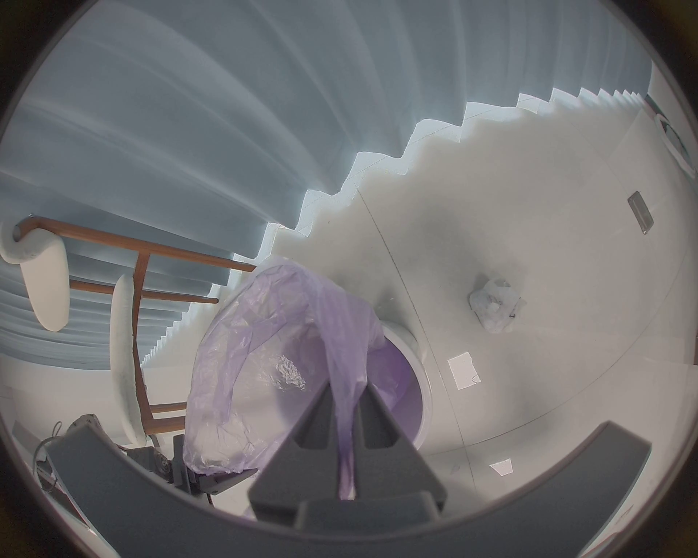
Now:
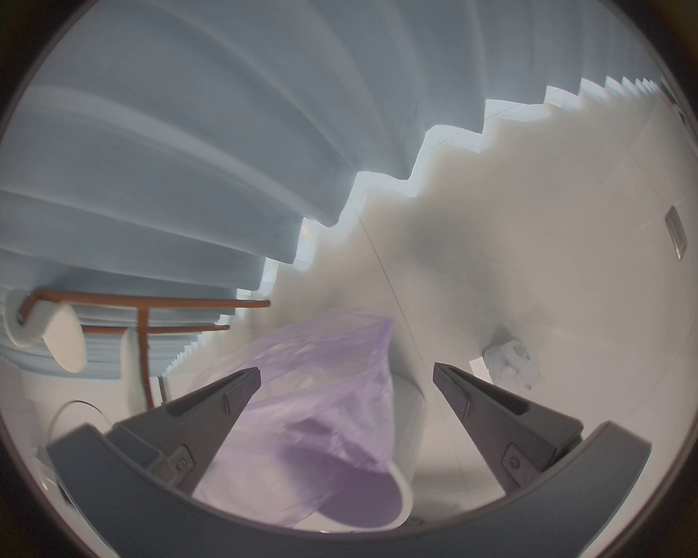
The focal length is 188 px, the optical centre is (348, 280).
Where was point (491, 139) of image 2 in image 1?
[469, 131]
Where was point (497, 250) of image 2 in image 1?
[474, 214]
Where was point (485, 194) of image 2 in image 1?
[464, 173]
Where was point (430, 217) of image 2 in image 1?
[419, 189]
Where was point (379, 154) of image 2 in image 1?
[379, 136]
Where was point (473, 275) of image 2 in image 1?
[455, 233]
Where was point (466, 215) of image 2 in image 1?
[448, 188]
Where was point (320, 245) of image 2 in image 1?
[320, 214]
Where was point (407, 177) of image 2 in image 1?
[400, 156]
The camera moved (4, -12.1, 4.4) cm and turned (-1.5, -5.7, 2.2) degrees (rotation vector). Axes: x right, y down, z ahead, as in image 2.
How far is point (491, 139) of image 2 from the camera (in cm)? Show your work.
Same point in image 1: (469, 131)
Lens distortion: too large to triangulate
Depth ≈ 31.0 cm
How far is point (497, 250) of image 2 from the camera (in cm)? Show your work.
Same point in image 1: (474, 214)
Lens distortion: too large to triangulate
Depth ≈ 30.3 cm
